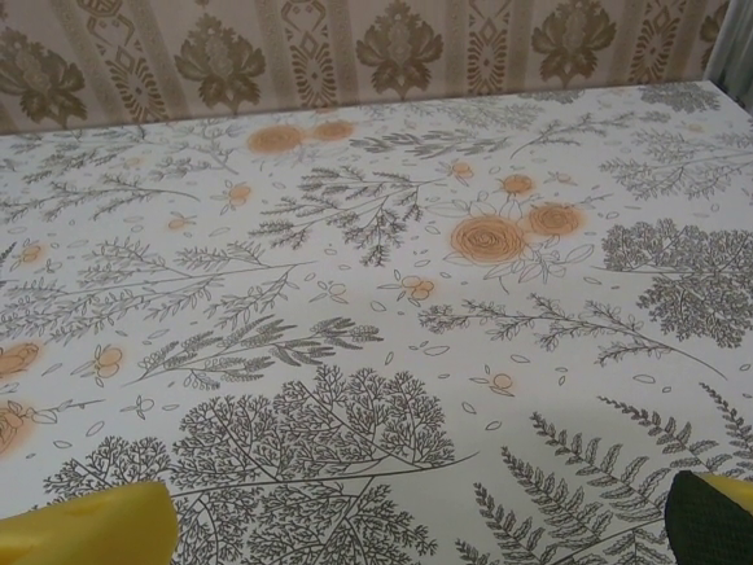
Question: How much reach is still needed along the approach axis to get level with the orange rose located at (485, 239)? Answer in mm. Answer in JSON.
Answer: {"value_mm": 197}

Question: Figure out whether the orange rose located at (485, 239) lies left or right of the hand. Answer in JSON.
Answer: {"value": "right"}

